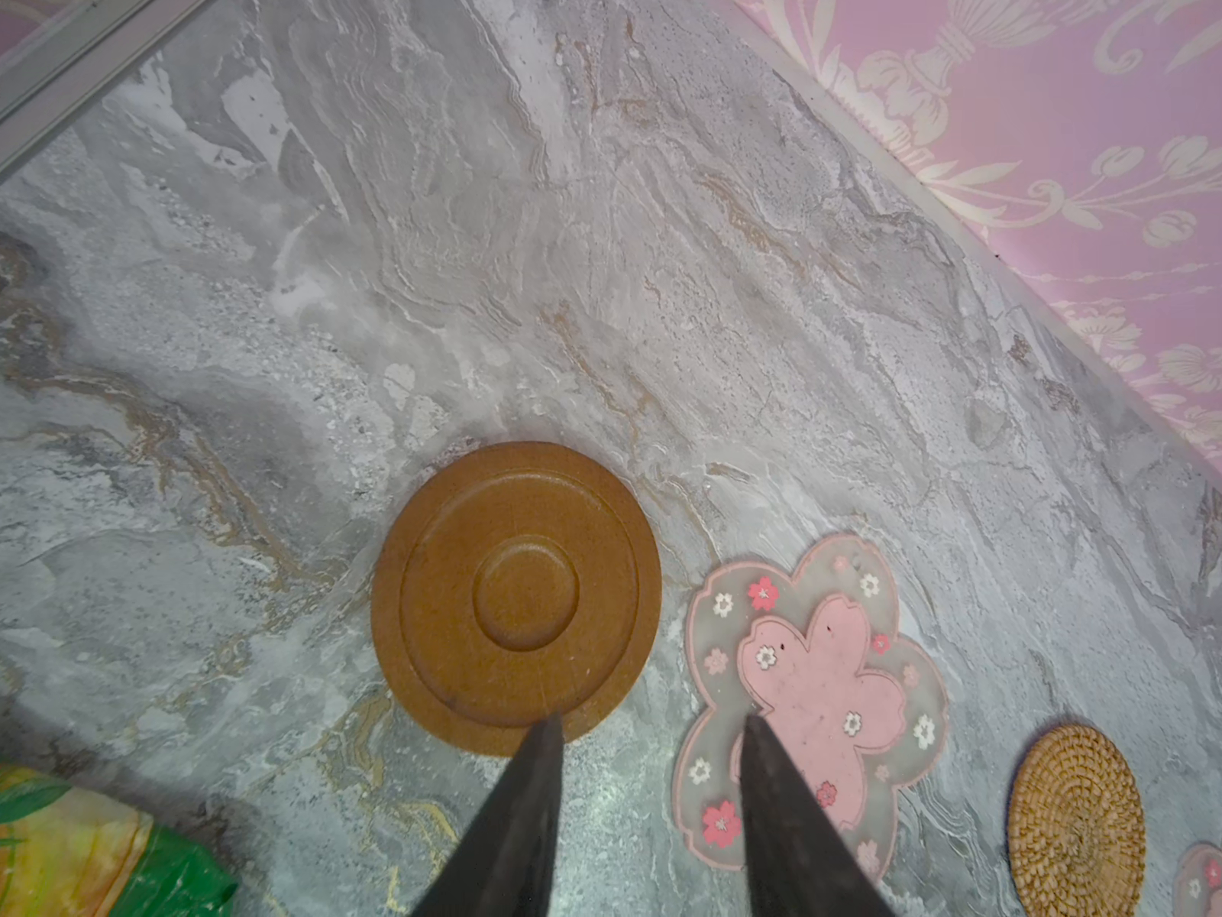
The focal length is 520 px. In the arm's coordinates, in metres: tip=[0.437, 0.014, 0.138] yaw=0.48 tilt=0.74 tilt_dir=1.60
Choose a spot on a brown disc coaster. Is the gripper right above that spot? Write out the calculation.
Brown disc coaster: at (517, 581)
Going straight down, the gripper lands at: (542, 643)
Error right in the picture ≈ -0.011 m
Error up in the picture ≈ 0.023 m
Picture right, in the arm's axes = (cos(yaw), sin(yaw)) = (cos(0.48), sin(0.48)) = (0.887, 0.462)
Picture up, in the arm's axes = (-sin(yaw), cos(yaw)) = (-0.462, 0.887)
Move = error right × picture right + error up × picture up = -0.011 × (0.887, 0.462) + 0.023 × (-0.462, 0.887) = (-0.020, 0.015) m
New position = tip + move = (0.437, 0.014) + (-0.020, 0.015) = (0.417, 0.029) m
Distance to move = √((-0.020)² + 0.015²) = 0.025 m
Lined up (within 0.02 m)? 0.025 ≥ 0.02, so no
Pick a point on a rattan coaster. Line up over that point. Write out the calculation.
Rattan coaster: at (1078, 823)
Going straight down, the gripper lands at: (542, 643)
Error right in the picture ≈ 0.300 m
Error up in the picture ≈ -0.108 m
Picture right, in the arm's axes = (cos(yaw), sin(yaw)) = (cos(0.48), sin(0.48)) = (0.887, 0.462)
Picture up, in the arm's axes = (-sin(yaw), cos(yaw)) = (-0.462, 0.887)
Move = error right × picture right + error up × picture up = 0.300 × (0.887, 0.462) + (-0.108) × (-0.462, 0.887) = (0.316, 0.043) m
New position = tip + move = (0.437, 0.014) + (0.316, 0.043) = (0.753, 0.057) m
Distance to move = √(0.316² + 0.043²) = 0.319 m
Already lined up (within 0.02 m)? 0.319 ≥ 0.02, so no
